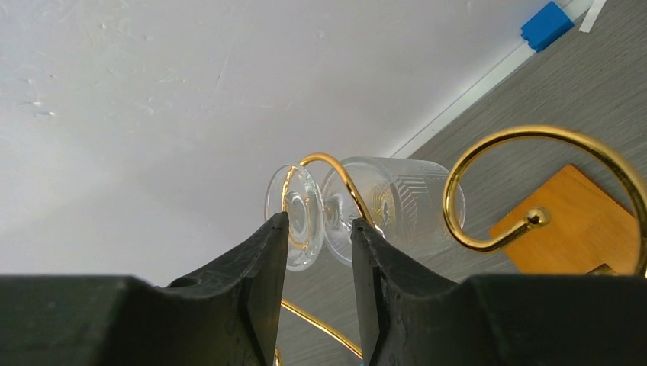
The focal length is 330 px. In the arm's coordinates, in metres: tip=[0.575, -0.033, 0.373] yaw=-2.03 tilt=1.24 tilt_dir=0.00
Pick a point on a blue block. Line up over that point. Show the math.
Blue block: at (548, 24)
Spot straight below the gripper: (408, 222)
Offset right in the picture ~ 0.001 m
Offset up in the picture ~ 0.227 m
Picture right, in the arm's axes = (cos(yaw), sin(yaw)) = (cos(-2.03), sin(-2.03)) = (-0.443, -0.896)
Picture up, in the arm's axes = (-sin(yaw), cos(yaw)) = (0.896, -0.443)
Move = offset right * picture right + offset up * picture up = 0.001 * (-0.443, -0.896) + 0.227 * (0.896, -0.443) = (0.203, -0.101) m
New position = tip + move = (0.575, -0.033) + (0.203, -0.101) = (0.778, -0.134) m
Length of the move = sqrt(0.203**2 + (-0.101)**2) = 0.227 m
Already lined up (within 0.02 m)? 0.227 >= 0.02, so no
